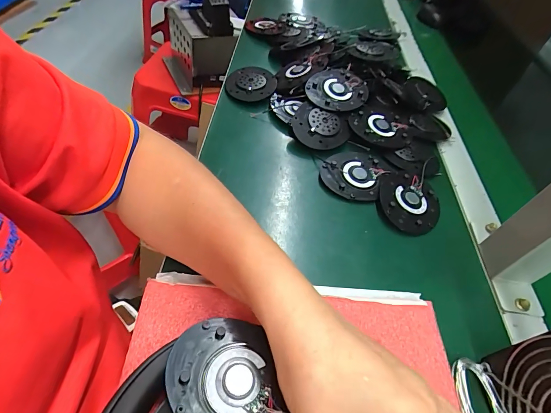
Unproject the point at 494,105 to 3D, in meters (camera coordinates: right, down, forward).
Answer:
(0.685, -0.316, 1.019)

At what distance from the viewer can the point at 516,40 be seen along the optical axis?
2.666 ft

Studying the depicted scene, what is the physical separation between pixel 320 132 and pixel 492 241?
21.1cm

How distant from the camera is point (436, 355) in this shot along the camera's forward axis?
0.25 metres

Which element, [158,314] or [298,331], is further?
[158,314]

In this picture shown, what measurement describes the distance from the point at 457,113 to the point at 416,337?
0.99m

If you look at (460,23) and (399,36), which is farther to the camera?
(460,23)

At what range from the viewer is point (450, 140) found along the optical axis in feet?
1.43

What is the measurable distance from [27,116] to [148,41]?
1.58 metres

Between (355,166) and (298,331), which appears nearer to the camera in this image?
(298,331)

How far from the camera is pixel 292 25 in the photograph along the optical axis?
566mm

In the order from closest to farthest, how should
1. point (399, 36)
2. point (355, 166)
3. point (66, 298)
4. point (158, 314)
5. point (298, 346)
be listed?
1. point (298, 346)
2. point (66, 298)
3. point (158, 314)
4. point (355, 166)
5. point (399, 36)

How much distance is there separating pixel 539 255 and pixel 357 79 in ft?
0.93

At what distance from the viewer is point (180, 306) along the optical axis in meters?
0.24

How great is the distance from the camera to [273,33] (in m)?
0.53

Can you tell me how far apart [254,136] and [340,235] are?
16.3cm

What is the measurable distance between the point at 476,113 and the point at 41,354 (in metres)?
1.21

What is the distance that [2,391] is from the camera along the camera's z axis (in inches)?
6.81

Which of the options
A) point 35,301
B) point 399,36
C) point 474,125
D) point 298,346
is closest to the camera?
point 298,346

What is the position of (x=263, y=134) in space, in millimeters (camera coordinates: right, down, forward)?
(-15, -89, 399)

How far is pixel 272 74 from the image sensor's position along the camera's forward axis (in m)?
0.46

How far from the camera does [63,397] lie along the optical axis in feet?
0.77

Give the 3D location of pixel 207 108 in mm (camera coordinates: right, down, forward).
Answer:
(-181, -261, 868)
